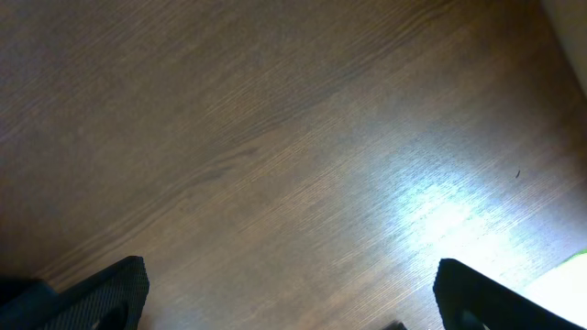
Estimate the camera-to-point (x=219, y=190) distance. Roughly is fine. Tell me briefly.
Point (x=219, y=190) appears at a camera distance of 37 centimetres.
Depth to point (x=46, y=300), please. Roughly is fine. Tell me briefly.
In camera coordinates, point (x=46, y=300) has a depth of 36 centimetres.
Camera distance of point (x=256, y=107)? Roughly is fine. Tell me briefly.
From the viewpoint of this photo, point (x=256, y=107) is 35 centimetres away.
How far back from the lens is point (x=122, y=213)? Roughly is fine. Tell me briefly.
The camera sees point (x=122, y=213) at a depth of 37 centimetres.
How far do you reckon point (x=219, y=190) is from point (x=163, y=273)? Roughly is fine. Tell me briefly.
The direct distance between point (x=219, y=190) and point (x=163, y=273) works out to 13 centimetres.
